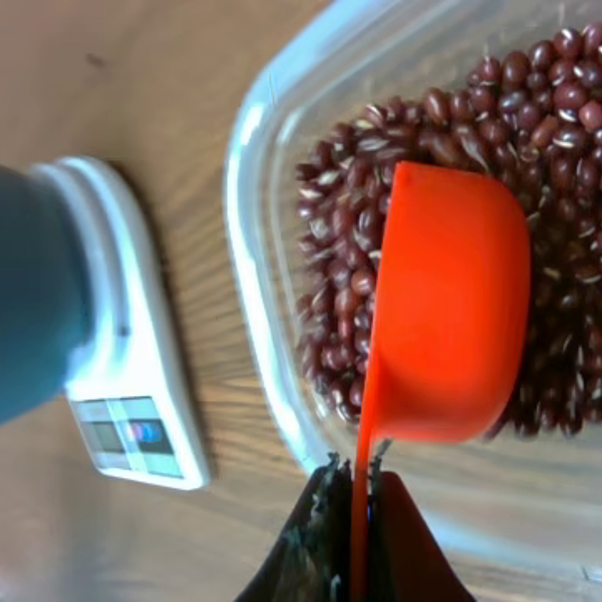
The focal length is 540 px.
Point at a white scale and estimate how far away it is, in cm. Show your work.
Pixel: (127, 392)
Endpoints: (70, 158), (151, 484)
Size in pixels = √((151 − 70)² + (484 − 158)²) = 336 px
True size ≈ 21.6 cm
Distance from the camera = focal length × true size ÷ size in pixels = 540 × 21.6 ÷ 336 = 34.7 cm
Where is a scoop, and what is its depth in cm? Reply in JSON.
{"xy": [454, 270], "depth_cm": 10.2}
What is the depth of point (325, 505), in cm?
7.6
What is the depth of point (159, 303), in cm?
31.9
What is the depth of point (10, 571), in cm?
79.8
